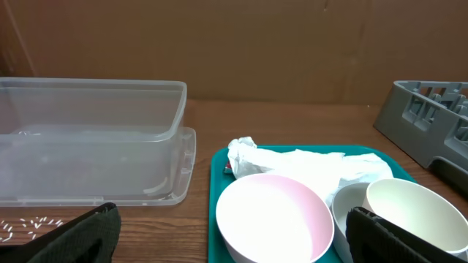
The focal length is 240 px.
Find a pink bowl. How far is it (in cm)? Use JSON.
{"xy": [275, 219], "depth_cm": 28.5}
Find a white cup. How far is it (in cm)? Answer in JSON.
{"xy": [400, 200], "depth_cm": 22.9}
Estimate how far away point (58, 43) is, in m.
0.536
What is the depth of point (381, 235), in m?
0.074
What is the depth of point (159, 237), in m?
0.270
